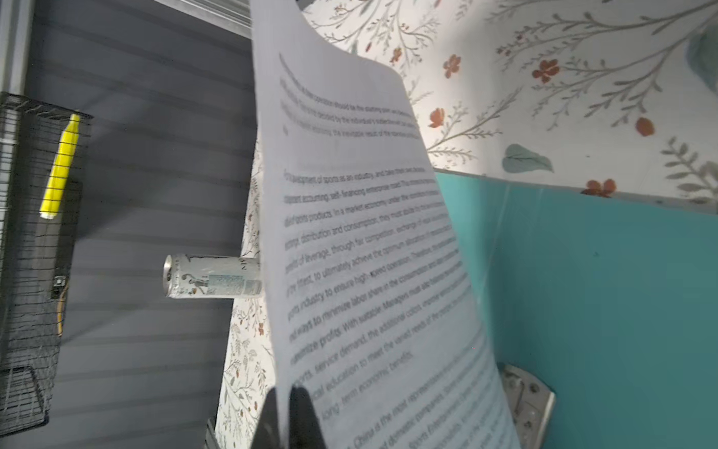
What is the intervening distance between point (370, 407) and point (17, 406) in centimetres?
59.6

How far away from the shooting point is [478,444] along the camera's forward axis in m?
0.166

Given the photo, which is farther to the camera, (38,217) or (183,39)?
(183,39)

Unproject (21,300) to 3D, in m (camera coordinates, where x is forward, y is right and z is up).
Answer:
(0.431, -0.504, -0.109)

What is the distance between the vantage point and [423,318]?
15.3 cm

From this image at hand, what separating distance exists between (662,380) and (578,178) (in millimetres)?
99

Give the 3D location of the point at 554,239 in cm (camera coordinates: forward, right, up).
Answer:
(23.2, 11.2, -0.7)

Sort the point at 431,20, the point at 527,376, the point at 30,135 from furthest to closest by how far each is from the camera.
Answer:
the point at 30,135
the point at 431,20
the point at 527,376

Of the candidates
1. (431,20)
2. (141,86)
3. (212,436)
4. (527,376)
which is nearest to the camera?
(527,376)

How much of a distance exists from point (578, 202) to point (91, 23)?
0.634 meters

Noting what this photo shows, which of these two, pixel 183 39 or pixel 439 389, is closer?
pixel 439 389

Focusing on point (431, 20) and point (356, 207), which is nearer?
point (356, 207)

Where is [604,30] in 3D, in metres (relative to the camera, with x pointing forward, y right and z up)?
(0.224, 0.136, 0.103)

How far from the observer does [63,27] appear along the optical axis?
0.424 meters

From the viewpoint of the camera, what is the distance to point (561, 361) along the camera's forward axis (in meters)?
0.225

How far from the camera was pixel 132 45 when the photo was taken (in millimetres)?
485

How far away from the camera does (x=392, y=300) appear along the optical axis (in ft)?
0.447

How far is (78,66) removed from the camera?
0.442 metres

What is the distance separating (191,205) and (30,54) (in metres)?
0.312

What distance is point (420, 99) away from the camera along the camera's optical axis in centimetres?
31.9

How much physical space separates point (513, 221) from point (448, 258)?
0.261 ft

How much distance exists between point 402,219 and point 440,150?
15.7 centimetres

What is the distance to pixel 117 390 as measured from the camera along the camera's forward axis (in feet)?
1.780
